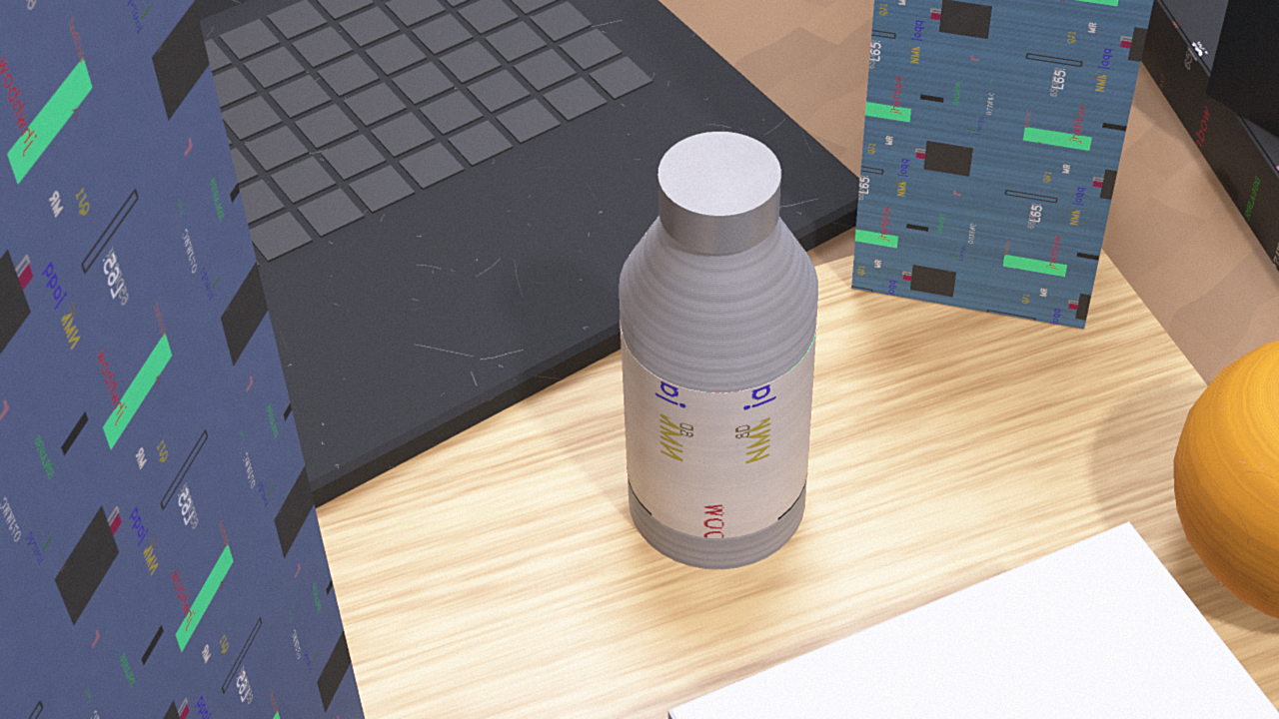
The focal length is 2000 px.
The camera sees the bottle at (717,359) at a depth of 0.50 metres.
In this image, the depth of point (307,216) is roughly 0.65 metres.
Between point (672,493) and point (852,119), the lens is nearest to point (672,493).
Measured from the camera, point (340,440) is 0.59 metres away.
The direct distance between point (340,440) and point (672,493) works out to 0.11 metres.
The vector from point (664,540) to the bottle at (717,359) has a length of 0.08 metres.
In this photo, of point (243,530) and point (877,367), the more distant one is point (877,367).
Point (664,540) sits 0.57 metres from the camera.
